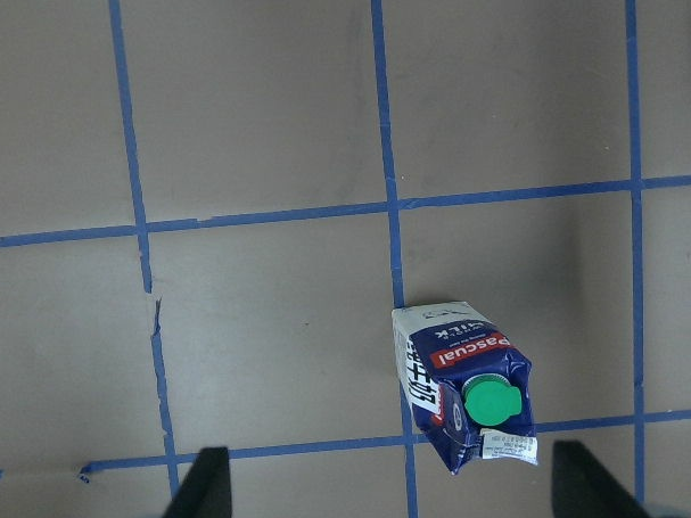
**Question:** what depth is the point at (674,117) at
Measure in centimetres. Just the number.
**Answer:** 50.6

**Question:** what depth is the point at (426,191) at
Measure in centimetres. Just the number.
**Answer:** 51.5

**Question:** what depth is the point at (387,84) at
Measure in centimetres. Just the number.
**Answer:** 50.2

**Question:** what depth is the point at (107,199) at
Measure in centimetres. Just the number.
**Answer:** 51.6

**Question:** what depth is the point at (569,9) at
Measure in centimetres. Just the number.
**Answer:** 49.4

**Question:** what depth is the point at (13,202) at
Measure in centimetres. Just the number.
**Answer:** 51.6

